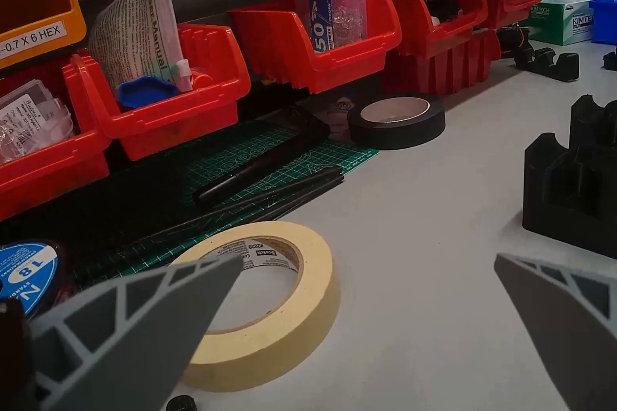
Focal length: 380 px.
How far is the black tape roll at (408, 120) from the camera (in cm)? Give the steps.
Actual span ≈ 10.2 cm
Edges: (350, 128), (444, 114)
Apparent span = √((444 - 350)² + (128 - 114)²) = 95 px
Distance = focal length × actual span / apparent span = 380 × 10.2 / 95 = 40.8 cm
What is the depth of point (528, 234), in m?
0.25
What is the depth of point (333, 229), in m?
0.29
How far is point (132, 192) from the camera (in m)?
0.38
